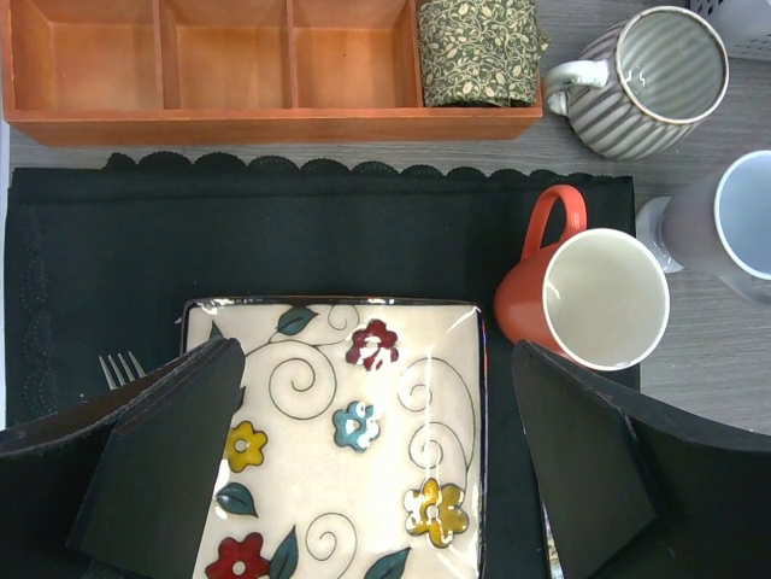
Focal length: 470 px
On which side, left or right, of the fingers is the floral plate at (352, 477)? Left.
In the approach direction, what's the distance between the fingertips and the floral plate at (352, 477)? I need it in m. 0.031 m.
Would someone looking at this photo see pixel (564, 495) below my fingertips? Yes.
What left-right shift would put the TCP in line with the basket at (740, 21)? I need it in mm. 271 mm to the right.
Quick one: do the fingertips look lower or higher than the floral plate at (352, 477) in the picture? Higher.
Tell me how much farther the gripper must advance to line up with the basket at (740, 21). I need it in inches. 11.7 in.
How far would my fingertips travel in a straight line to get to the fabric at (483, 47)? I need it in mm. 239 mm.
